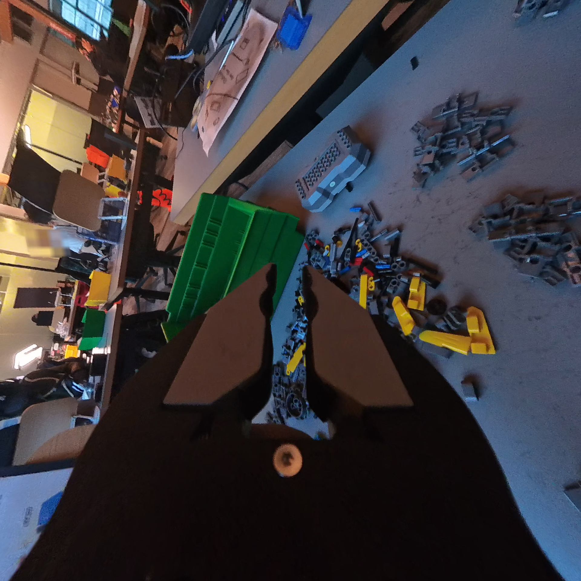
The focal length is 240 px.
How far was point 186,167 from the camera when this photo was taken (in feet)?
1.996

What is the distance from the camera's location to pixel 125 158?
1.866m

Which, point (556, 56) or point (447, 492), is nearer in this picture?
point (447, 492)

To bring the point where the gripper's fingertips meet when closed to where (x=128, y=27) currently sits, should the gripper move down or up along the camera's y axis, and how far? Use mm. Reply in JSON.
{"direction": "up", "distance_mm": 3563}

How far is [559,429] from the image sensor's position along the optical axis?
0.537ft

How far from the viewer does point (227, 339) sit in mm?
83

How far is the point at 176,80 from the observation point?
0.700 metres

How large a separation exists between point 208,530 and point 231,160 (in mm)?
512

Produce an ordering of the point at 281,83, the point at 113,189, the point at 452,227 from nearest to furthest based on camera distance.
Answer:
the point at 452,227 → the point at 281,83 → the point at 113,189

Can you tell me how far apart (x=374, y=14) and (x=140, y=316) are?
7.258 ft

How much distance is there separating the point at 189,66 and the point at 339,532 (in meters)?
1.015

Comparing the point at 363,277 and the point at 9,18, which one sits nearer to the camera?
the point at 363,277

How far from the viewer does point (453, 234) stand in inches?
8.96

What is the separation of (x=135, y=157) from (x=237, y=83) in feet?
5.764

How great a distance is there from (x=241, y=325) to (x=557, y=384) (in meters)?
0.222

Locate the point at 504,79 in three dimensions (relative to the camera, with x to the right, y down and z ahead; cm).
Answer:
(19.0, -18.8, 21.7)

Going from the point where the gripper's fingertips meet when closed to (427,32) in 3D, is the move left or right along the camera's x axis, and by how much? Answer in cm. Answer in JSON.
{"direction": "right", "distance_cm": 15.7}

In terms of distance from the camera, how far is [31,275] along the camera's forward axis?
443.1 centimetres

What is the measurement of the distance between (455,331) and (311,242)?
0.214 metres

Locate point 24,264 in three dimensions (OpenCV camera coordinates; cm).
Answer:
(-475.4, -46.3, 436.5)

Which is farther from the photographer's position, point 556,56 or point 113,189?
point 113,189

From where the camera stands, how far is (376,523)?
0.137 feet

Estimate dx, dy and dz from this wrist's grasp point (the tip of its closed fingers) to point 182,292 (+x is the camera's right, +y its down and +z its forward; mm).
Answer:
(-219, 18, 344)

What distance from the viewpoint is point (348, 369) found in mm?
74

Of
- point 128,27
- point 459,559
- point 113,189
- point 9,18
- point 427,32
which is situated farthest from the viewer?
point 9,18

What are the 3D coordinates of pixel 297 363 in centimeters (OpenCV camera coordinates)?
(1.0, 10.2, 33.8)

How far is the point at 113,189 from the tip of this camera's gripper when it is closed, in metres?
2.294
